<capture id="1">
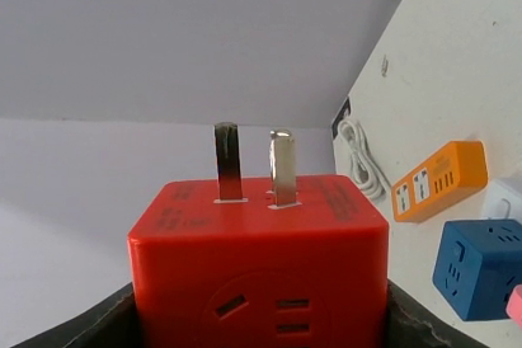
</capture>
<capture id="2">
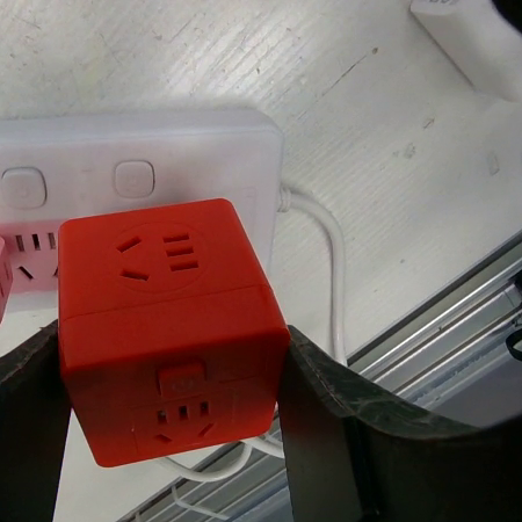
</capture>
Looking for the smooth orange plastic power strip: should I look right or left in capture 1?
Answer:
Right.
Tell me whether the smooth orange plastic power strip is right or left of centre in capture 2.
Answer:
Left.
